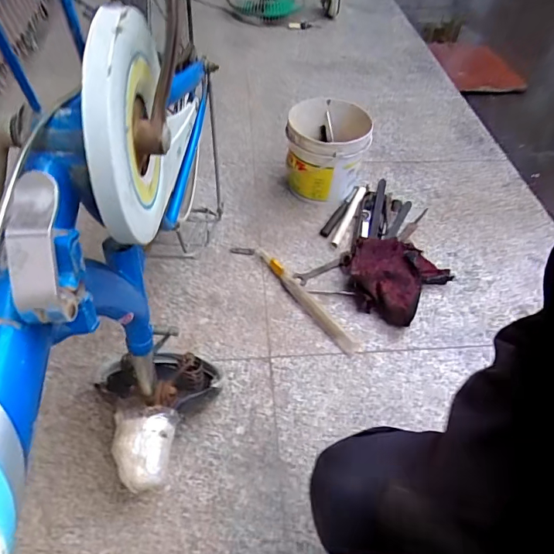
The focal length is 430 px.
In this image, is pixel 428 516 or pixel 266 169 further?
pixel 266 169

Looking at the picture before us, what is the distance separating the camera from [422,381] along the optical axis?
79.2 cm

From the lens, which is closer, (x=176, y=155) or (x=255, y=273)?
(x=176, y=155)

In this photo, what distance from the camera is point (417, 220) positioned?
1.054 metres

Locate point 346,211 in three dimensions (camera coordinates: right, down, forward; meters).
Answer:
(0.168, -0.159, 1.051)

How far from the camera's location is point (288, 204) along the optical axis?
1.080 meters

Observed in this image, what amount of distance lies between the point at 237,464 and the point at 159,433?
14.9 centimetres

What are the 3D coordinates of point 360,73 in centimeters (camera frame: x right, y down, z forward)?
(26.9, -65.1, 138.8)

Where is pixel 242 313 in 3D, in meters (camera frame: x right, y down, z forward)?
(-0.070, 0.075, 0.882)

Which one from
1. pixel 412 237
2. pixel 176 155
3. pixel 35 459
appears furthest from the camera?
pixel 412 237

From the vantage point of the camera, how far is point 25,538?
0.613 metres

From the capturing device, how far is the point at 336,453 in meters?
0.400

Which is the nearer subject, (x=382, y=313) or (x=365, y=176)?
(x=382, y=313)

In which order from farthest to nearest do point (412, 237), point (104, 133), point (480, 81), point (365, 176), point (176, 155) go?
point (480, 81)
point (365, 176)
point (412, 237)
point (176, 155)
point (104, 133)

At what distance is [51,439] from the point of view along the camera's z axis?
705 mm

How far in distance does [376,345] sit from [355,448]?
462mm

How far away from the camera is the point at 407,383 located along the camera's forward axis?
79.1 centimetres

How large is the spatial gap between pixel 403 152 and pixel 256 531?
99.5cm

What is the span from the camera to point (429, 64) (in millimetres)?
1395

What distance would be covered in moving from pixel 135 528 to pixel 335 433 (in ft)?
1.108

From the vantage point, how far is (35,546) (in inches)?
23.95

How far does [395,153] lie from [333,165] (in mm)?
323

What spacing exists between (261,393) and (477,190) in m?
0.771
